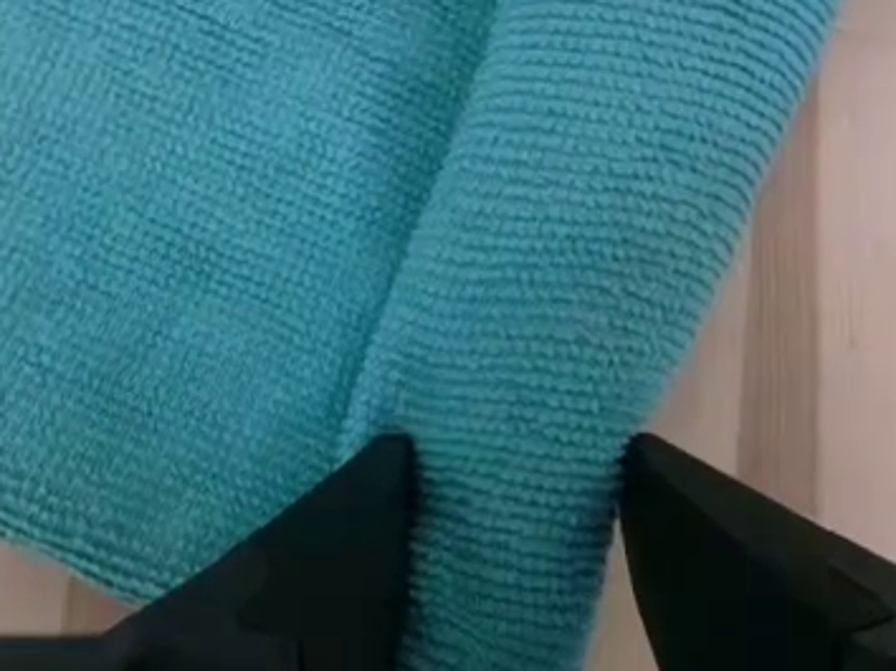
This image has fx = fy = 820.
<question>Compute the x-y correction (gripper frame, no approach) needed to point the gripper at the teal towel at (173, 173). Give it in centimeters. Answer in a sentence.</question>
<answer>The alignment correction needed for the teal towel at (173, 173) in the gripper frame is 4.7 cm to the left and 3.6 cm up.</answer>
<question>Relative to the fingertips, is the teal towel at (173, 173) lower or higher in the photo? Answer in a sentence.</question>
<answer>The teal towel at (173, 173) is higher in the photo.</answer>
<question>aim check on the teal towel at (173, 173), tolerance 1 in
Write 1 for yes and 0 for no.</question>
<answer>0</answer>
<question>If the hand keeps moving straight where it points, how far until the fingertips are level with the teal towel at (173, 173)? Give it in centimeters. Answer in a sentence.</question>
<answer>To be level with the teal towel at (173, 173), the gripper must still advance 2.2 cm.</answer>
